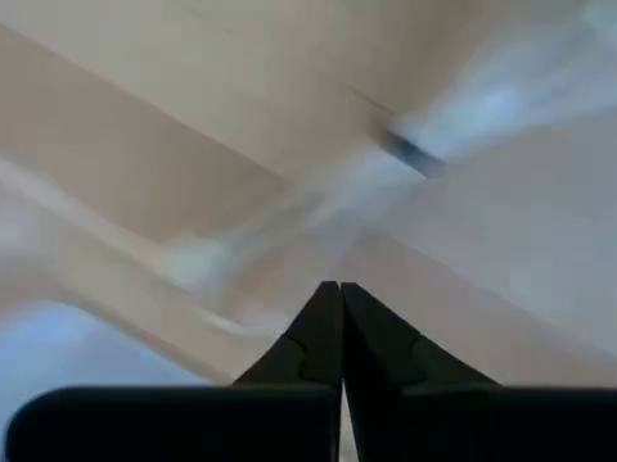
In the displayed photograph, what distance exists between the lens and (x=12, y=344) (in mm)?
200

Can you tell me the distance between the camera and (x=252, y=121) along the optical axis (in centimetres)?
11.6

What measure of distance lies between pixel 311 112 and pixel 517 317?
85mm

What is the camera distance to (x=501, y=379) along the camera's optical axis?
135 mm

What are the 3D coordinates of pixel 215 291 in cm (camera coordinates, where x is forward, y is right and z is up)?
(14.9, -3.4, -2.2)

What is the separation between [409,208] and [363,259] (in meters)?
0.022

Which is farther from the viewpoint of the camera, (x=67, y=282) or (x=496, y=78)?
(x=67, y=282)

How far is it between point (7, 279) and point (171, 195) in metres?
0.102

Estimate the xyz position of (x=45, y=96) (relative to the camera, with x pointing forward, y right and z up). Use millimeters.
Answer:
(129, -83, 42)

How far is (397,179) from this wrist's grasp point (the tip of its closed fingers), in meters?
0.036

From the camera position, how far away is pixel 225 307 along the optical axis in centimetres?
15.1

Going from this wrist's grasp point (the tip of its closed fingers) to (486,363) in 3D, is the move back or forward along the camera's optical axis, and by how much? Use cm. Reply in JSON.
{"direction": "forward", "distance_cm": 2.4}

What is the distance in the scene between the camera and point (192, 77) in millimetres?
114

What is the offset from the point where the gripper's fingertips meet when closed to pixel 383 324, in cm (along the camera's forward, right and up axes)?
(-3.0, 0.5, 0.1)

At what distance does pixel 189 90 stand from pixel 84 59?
3.4 cm

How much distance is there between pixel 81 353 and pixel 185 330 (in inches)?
2.50

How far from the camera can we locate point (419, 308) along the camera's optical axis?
0.130m

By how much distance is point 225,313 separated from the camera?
0.153 metres

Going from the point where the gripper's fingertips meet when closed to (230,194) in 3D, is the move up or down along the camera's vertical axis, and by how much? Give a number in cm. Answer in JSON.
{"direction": "up", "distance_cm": 3.0}

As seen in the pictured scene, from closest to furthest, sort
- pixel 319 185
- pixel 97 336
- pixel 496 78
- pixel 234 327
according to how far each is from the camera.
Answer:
pixel 496 78 → pixel 319 185 → pixel 234 327 → pixel 97 336

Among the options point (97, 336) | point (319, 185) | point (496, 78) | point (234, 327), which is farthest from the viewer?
point (97, 336)

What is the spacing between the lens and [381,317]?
0.273 ft

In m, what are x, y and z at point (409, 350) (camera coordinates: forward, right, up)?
(0.069, 0.017, -0.020)

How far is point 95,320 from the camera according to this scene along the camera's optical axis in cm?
17.4

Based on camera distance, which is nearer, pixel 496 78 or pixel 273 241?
pixel 496 78

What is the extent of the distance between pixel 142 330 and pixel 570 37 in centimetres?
16.9

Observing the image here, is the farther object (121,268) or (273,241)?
(121,268)
